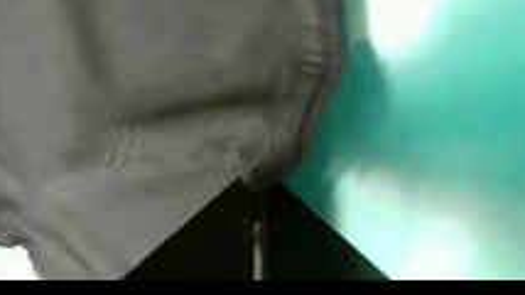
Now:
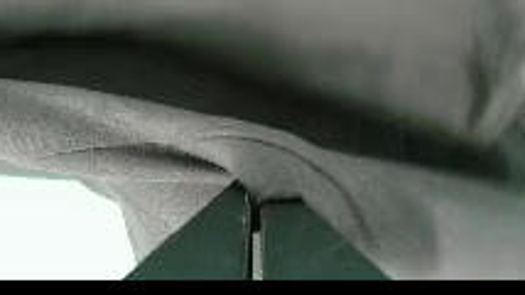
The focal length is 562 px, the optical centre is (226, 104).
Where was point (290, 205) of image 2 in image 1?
on the gripper
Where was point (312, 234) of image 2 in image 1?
on the gripper
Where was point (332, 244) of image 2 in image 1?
on the gripper
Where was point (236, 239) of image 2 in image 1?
on the gripper
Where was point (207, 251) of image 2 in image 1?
on the gripper
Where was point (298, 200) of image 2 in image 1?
on the gripper
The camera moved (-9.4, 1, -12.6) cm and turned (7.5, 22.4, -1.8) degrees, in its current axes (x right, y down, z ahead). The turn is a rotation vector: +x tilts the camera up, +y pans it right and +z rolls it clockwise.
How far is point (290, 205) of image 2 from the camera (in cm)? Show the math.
Match in image 1: it moves with the camera, so can't triangulate
Depth by eye ≈ 14.1 cm
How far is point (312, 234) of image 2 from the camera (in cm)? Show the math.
Match in image 1: it moves with the camera, so can't triangulate
Depth by eye ≈ 12.4 cm
